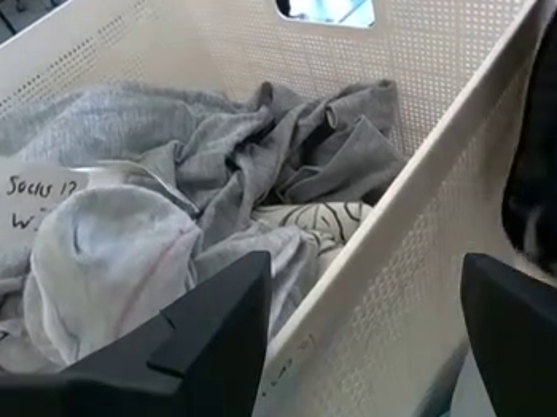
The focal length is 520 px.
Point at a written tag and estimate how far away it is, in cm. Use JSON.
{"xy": [21, 188], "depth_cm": 20.9}
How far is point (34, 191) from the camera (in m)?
0.210
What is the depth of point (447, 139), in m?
0.159
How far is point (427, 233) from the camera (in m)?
0.174
